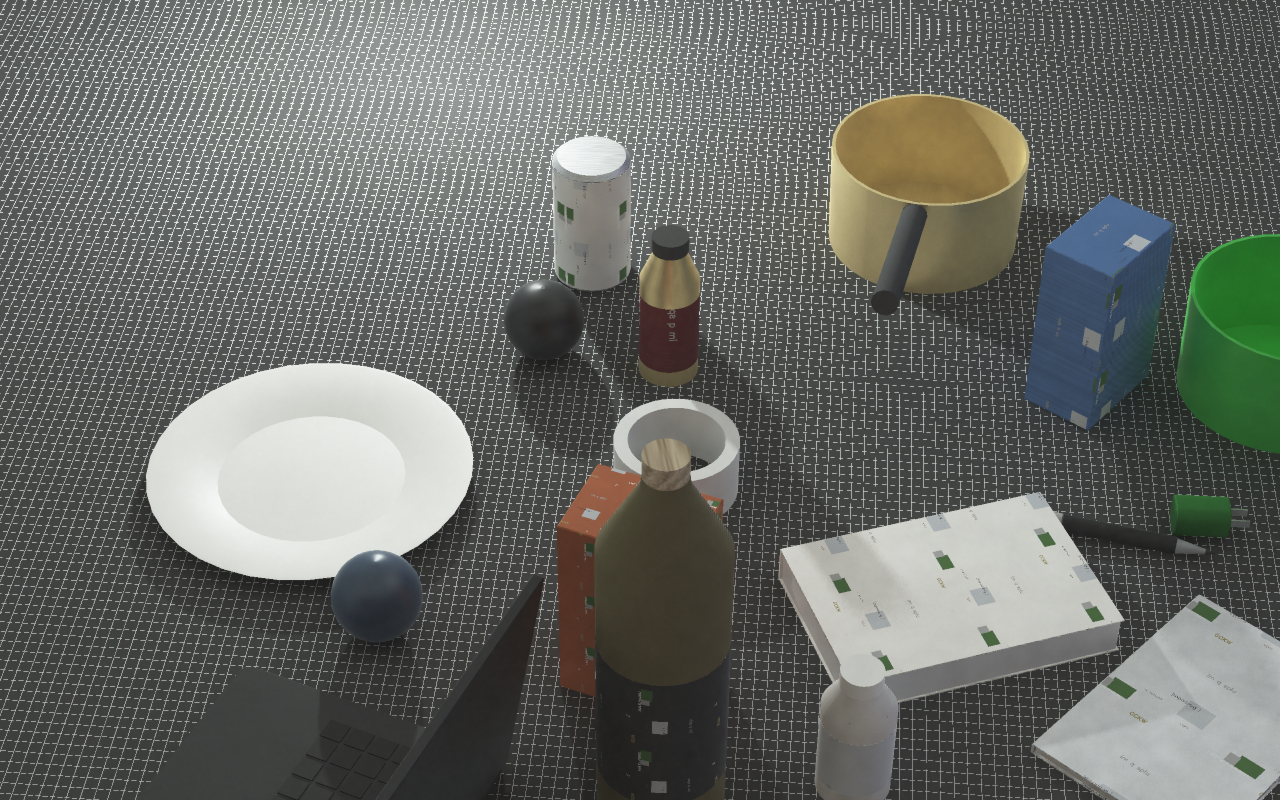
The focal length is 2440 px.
### Checking: how far is the marker at (1128,535) from my camera right now?
1.86m

### Any idea how far the spot at (135,21) is from the spot at (959,83)?
0.82m

### From where this photo was taken, how far away is the ball at (376,596)?
1.74m

### How far from the camera would you say the pot at (925,169) is?
2.22m

